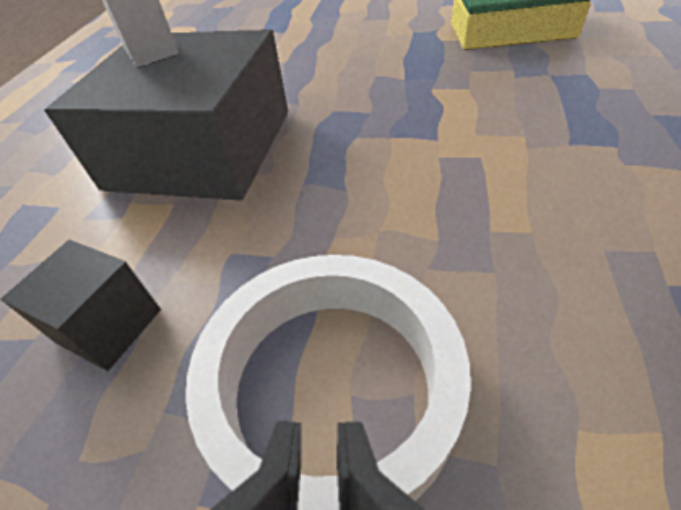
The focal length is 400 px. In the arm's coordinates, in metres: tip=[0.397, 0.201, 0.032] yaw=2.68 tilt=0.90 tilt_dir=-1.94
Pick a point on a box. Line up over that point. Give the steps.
Box: pixel (177, 117)
Going straight down, the gripper lands at: (334, 481)
Offset right in the picture ≈ -0.073 m
Offset up in the picture ≈ 0.157 m
Picture right, in the arm's axes = (cos(yaw), sin(yaw)) = (cos(2.68), sin(2.68)) = (-0.895, 0.445)
Picture up, in the arm's axes = (-sin(yaw), cos(yaw)) = (-0.445, -0.895)
Move = offset right × picture right + offset up × picture up = -0.073 × (-0.895, 0.445) + 0.157 × (-0.445, -0.895) = (-0.005, -0.173) m
Goal = tip + move = (0.397, 0.201) + (-0.005, -0.173) = (0.392, 0.028) m
Length of the move = √((-0.005)² + (-0.173)²) = 0.173 m
Lined up to begin with (within 0.02 m)? 0.173 ≥ 0.02, so no
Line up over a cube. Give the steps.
Cube: pixel (85, 302)
Going straight down, the gripper lands at: (334, 481)
Offset right in the picture ≈ -0.092 m
Offset up in the picture ≈ 0.057 m
Picture right, in the arm's axes = (cos(yaw), sin(yaw)) = (cos(2.68), sin(2.68)) = (-0.895, 0.445)
Picture up, in the arm's axes = (-sin(yaw), cos(yaw)) = (-0.445, -0.895)
Move = offset right × picture right + offset up × picture up = -0.092 × (-0.895, 0.445) + 0.057 × (-0.445, -0.895) = (0.057, -0.092) m
Goal = tip + move = (0.397, 0.201) + (0.057, -0.092) = (0.454, 0.109) m
Length of the move = √(0.057² + (-0.092)²) = 0.108 m
Lined up to begin with (within 0.02 m)? 0.108 ≥ 0.02, so no
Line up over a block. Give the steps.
Block: pixel (135, 13)
Going straight down, the gripper lands at: (334, 481)
Offset right in the picture ≈ -0.099 m
Offset up in the picture ≈ 0.219 m
Picture right, in the arm's axes = (cos(yaw), sin(yaw)) = (cos(2.68), sin(2.68)) = (-0.895, 0.445)
Picture up, in the arm's axes = (-sin(yaw), cos(yaw)) = (-0.445, -0.895)
Move = offset right × picture right + offset up × picture up = -0.099 × (-0.895, 0.445) + 0.219 × (-0.445, -0.895) = (-0.009, -0.240) m
Goal = tip + move = (0.397, 0.201) + (-0.009, -0.240) = (0.388, -0.039) m
Length of the move = √((-0.009)² + (-0.240)²) = 0.240 m
Lined up to begin with (within 0.02 m)? 0.240 ≥ 0.02, so no
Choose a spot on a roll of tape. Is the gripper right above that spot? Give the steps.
Roll of tape: pixel (301, 298)
Going straight down, the gripper lands at: (334, 481)
Offset right in the picture ≈ -0.012 m
Offset up in the picture ≈ 0.070 m
Picture right, in the arm's axes = (cos(yaw), sin(yaw)) = (cos(2.68), sin(2.68)) = (-0.895, 0.445)
Picture up, in the arm's axes = (-sin(yaw), cos(yaw)) = (-0.445, -0.895)
Move = offset right × picture right + offset up × picture up = -0.012 × (-0.895, 0.445) + 0.070 × (-0.445, -0.895) = (-0.020, -0.068) m
Goal = tip + move = (0.397, 0.201) + (-0.020, -0.068) = (0.377, 0.133) m
Length of the move = √((-0.020)² + (-0.068)²) = 0.071 m
Lined up (within 0.02 m)? 0.071 ≥ 0.02, so no
